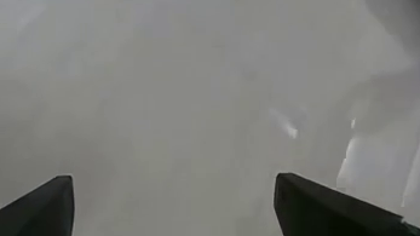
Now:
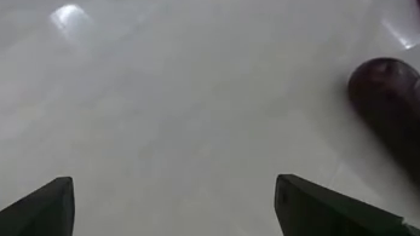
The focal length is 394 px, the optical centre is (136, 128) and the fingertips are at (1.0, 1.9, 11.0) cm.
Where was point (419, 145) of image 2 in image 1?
out of view
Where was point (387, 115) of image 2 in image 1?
out of view
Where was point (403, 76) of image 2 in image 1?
out of view
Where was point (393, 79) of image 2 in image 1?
out of view
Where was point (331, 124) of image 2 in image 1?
[397, 8]
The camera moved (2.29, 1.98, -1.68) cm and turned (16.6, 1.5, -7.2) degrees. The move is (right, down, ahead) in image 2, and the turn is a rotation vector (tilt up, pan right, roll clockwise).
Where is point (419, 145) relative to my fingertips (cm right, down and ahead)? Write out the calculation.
Same point in image 1: out of view, so can't triangulate
Depth ≈ 26.2 cm
Right of the camera ≈ 19.1 cm
Down from the camera ≈ 1.2 cm
Offset = (right, down, depth) − fingertips = (19.1, 1.2, 26.2) − (1.0, 1.9, 11.0) = (18.1, -0.7, 15.2) cm
Between the fingers? no
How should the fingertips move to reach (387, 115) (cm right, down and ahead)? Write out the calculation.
Same point in image 1: out of view, so can't triangulate
Depth ≈ 26.0 cm
Right of the camera ≈ 16.8 cm
Down from the camera ≈ -0.9 cm
Offset = (right, down, depth) − fingertips = (16.8, -0.9, 26.0) − (1.0, 1.9, 11.0) = (15.8, -2.8, 15.0) cm
Between the fingers? no
